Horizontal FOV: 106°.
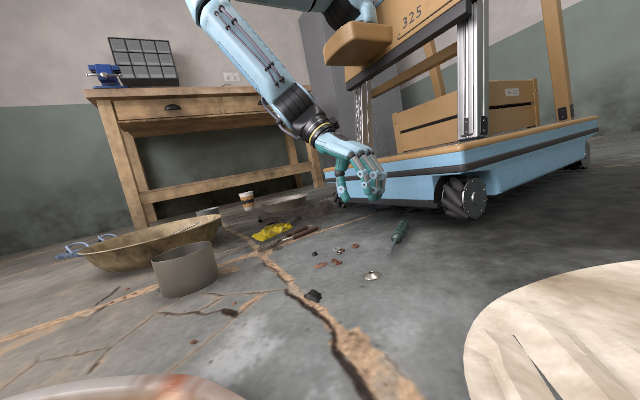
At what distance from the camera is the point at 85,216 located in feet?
6.163

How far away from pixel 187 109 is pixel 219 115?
21.0cm

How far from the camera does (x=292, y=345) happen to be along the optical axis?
0.254 metres

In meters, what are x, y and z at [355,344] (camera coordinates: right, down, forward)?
(0.035, 0.143, 0.238)

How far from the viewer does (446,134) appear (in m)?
0.790

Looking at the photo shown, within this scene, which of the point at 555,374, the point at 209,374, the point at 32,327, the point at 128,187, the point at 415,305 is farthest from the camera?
the point at 128,187

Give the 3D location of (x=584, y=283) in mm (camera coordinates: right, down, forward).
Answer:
(285, 90, 260)

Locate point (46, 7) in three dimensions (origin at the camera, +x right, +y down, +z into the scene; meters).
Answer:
(-1.982, -1.395, 1.748)

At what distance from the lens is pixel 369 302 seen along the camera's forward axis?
303mm

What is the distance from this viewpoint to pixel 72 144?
6.013 feet

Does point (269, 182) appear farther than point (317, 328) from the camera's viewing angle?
Yes

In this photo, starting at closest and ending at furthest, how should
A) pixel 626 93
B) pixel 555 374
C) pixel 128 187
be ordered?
pixel 555 374
pixel 128 187
pixel 626 93

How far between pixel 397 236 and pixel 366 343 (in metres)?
0.265

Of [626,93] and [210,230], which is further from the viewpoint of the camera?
[626,93]

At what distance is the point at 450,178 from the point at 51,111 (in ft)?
8.698

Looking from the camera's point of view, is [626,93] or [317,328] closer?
[317,328]

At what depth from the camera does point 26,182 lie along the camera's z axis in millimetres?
1726

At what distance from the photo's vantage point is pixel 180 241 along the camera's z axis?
659 millimetres

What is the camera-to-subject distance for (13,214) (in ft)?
5.580

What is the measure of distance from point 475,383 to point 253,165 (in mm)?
2477

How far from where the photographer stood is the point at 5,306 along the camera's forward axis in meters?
0.568

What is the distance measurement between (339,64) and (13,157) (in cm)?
239.5

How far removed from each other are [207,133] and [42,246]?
146.3cm
